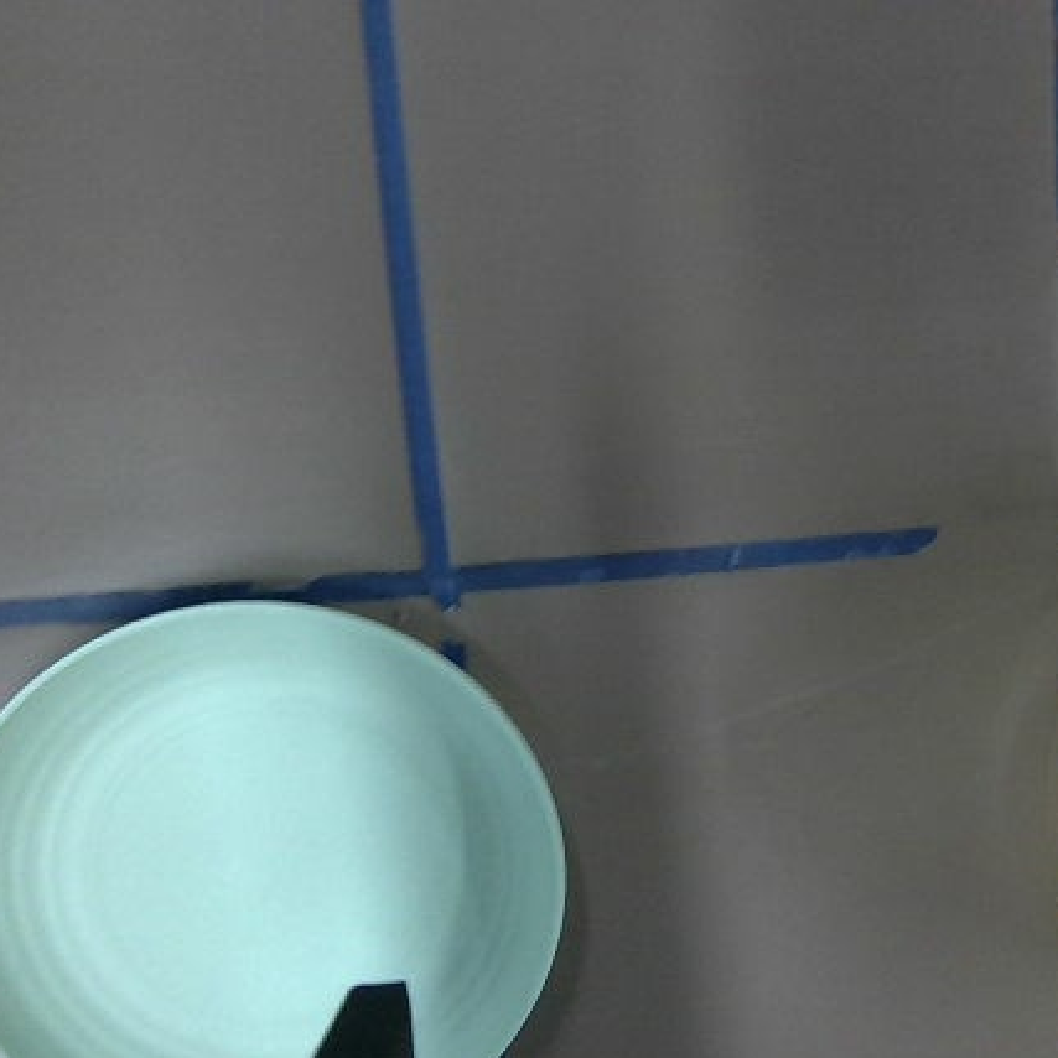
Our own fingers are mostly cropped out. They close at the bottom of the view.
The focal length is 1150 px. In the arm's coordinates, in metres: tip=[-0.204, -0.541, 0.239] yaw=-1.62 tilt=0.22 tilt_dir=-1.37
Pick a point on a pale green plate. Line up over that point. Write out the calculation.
Pale green plate: at (249, 811)
Where the gripper would land: (550, 717)
Error right in the image ≈ -0.107 m
Error up in the image ≈ -0.027 m
Image right, in the arm's axes = (cos(yaw), sin(yaw)) = (cos(-1.62), sin(-1.62)) = (-0.049, -0.999)
Image up, in the arm's axes = (-sin(yaw), cos(yaw)) = (0.999, -0.049)
Move = error right × image right + error up × image up = -0.107 × (-0.049, -0.999) + (-0.027) × (0.999, -0.049) = (-0.022, 0.108) m
Target = tip + move = (-0.204, -0.541) + (-0.022, 0.108) = (-0.226, -0.433) m
Length of the move = √((-0.022)² + 0.108²) = 0.110 m
Already lined up (within 0.02 m)? 0.110 ≥ 0.02, so no
